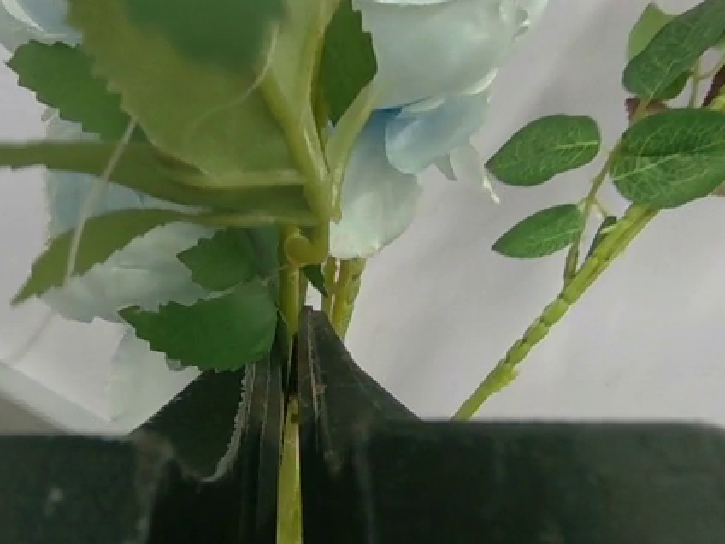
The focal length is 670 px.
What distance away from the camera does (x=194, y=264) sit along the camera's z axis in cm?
10.6

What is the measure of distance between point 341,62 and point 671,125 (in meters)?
0.153

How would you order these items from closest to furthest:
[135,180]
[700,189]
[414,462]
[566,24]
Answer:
[414,462]
[135,180]
[700,189]
[566,24]

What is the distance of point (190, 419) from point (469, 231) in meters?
0.309

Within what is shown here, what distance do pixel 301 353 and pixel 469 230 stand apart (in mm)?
271

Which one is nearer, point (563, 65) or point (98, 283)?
point (98, 283)

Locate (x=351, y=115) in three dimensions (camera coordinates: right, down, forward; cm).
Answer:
(-0.2, -2.5, 10.5)

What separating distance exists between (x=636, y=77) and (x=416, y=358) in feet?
0.782

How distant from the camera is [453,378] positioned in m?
0.425

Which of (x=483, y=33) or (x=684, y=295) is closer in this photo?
(x=483, y=33)

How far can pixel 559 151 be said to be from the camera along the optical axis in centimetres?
24.0

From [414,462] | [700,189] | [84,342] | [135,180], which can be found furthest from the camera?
[84,342]

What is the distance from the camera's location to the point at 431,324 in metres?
0.412

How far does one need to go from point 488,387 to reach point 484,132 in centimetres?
16.1

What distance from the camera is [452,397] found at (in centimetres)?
43.2

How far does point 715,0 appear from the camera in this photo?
217 millimetres

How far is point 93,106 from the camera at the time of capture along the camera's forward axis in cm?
9.2

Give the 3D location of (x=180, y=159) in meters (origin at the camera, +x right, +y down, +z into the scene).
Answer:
(-0.026, -0.016, 0.093)

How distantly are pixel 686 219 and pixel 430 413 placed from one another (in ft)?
0.624

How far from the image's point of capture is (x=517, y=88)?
0.342m

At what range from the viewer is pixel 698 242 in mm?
354

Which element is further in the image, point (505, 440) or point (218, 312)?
point (218, 312)

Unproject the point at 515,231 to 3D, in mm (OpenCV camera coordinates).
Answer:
(50, -13, 226)
